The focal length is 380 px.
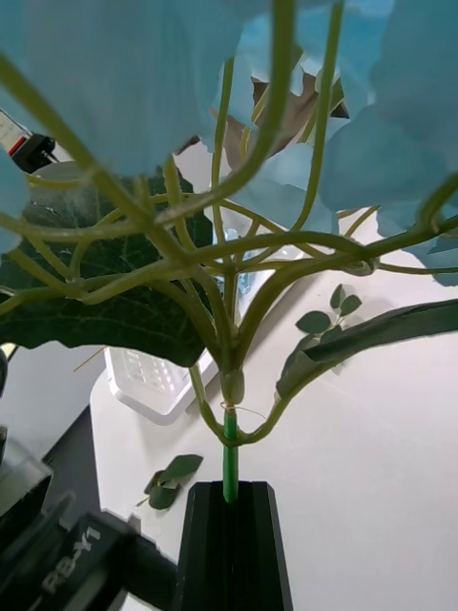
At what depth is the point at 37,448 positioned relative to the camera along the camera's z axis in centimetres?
255.3

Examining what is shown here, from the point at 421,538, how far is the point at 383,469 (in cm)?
6.1

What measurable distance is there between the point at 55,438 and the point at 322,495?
263.3 centimetres

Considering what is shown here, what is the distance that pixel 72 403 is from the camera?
2485 millimetres

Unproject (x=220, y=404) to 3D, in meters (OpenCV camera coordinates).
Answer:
(-0.005, 0.143, 0.550)

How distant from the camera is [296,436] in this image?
1.426ft

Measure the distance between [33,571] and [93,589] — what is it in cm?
2.6

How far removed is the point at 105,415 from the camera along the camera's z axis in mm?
804

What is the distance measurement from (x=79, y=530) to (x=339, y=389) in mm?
322

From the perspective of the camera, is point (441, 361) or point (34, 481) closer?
point (34, 481)

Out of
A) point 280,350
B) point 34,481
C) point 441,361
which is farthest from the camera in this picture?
point 280,350

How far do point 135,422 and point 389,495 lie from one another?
490mm

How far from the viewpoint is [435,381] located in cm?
35.5

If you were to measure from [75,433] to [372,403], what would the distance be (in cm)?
252.1

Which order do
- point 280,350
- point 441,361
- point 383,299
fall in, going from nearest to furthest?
point 441,361 < point 383,299 < point 280,350

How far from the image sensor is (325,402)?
431mm

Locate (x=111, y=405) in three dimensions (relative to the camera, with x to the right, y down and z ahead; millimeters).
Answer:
(-244, 213, 810)

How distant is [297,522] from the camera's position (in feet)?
1.244

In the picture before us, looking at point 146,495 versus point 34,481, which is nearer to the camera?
point 34,481

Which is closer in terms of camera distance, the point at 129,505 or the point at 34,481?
the point at 34,481

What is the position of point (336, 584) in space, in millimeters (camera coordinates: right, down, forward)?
(98, 243, 324)

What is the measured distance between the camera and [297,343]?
0.514 m

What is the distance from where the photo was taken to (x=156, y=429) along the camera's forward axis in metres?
0.641
